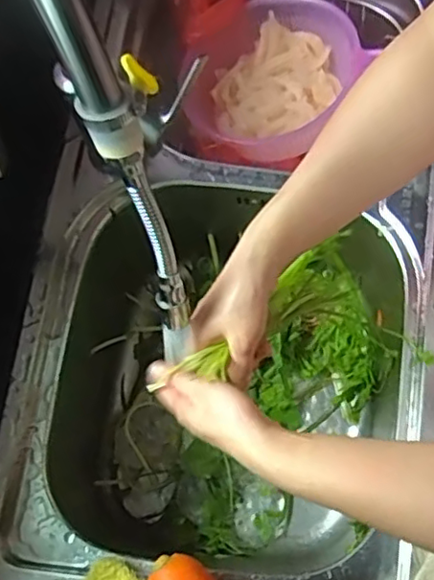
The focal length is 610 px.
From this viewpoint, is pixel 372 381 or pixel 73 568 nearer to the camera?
pixel 73 568

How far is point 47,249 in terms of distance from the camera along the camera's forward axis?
2.209ft

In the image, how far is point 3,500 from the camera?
0.575m

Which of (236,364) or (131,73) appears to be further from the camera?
(236,364)

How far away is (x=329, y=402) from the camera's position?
29.31 inches

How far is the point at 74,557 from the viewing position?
0.557 m

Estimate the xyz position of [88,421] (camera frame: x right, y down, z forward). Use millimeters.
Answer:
(-172, 181, 830)

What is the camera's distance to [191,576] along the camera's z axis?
47.7 cm

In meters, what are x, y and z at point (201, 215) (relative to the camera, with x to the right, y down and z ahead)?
(-0.016, -0.086, 0.781)

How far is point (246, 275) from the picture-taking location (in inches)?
18.94

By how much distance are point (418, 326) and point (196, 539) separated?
0.356m

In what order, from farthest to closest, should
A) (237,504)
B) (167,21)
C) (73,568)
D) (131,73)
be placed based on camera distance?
(167,21)
(237,504)
(73,568)
(131,73)

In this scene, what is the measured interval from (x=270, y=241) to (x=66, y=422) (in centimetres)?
47.1

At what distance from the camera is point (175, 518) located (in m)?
0.712

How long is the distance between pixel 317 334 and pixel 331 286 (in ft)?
0.212

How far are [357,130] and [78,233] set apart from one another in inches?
13.37

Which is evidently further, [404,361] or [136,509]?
[136,509]

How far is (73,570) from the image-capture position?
545 mm

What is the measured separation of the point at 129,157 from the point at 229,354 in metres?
0.194

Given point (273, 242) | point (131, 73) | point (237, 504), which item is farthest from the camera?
point (237, 504)

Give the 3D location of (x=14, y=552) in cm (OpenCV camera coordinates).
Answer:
(-18.6, 24.3, 55.3)

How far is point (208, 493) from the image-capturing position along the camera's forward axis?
707 millimetres

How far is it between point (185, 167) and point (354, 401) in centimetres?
34.4
